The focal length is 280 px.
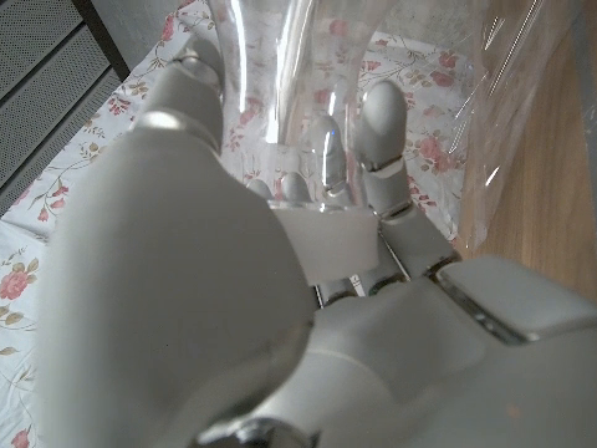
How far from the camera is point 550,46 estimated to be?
0.418 metres

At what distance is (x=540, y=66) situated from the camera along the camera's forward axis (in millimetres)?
426

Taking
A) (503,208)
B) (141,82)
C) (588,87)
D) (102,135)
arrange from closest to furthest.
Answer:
(588,87)
(503,208)
(102,135)
(141,82)

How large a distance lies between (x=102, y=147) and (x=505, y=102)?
32.56 inches

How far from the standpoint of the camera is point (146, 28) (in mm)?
1270

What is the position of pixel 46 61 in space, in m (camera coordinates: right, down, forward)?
(-1.034, -0.611, 1.159)

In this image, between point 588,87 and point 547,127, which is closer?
point 588,87

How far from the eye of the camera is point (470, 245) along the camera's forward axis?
0.467 m

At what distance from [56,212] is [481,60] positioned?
1.008 metres

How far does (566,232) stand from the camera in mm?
283

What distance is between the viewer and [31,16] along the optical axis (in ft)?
3.545

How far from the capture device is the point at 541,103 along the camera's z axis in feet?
1.292

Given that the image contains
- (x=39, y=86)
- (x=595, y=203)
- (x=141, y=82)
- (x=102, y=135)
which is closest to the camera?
(x=595, y=203)

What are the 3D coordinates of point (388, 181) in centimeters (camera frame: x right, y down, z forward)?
(3.5, -1.5, 10.8)

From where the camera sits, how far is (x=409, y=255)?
10.7 centimetres

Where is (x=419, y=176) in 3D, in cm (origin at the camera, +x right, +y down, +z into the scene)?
(27.8, -10.0, 63.3)

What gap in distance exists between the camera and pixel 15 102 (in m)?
1.094

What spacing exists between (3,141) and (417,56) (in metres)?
1.511

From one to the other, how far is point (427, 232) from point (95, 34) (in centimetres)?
176.4

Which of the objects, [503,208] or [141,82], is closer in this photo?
[503,208]

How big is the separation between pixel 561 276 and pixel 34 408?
689mm

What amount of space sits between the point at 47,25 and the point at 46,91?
231 millimetres

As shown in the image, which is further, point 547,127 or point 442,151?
point 442,151
